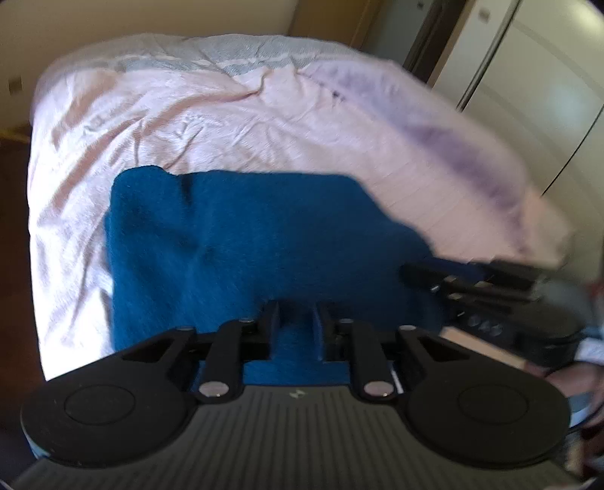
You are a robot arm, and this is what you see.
### I'd like the distance from the camera to the spot at x=487, y=73. [cm] Just the number.
127.7

### Range to the spot at x=515, y=198, in cm? Just the number.
47.2

### Checking: how far is the spot at x=487, y=73 from the pink bed cover at x=227, y=124, in cm? Just the number.
188.2

### The pink bed cover at x=227, y=124 — depth, in cm? Just the number.
38.0

### Out of the spot at x=481, y=256 and the spot at x=92, y=295, which is closer in?
spot at x=92, y=295

### Give me the direct distance from the spot at x=481, y=256 to the spot at x=477, y=51. [cm] Just the number.
180.3

### Looking at this photo, what's the depth of the spot at x=477, y=51, in cm? Just the number.
123.3

